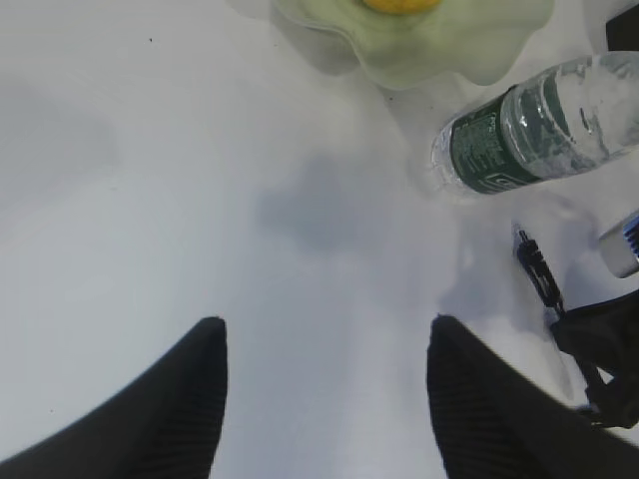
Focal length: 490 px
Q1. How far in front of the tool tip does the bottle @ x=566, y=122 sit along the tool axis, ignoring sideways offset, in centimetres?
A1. 15.2

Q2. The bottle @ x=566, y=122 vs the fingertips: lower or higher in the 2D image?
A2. higher

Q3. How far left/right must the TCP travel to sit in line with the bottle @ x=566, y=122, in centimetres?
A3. 12.2 to the right

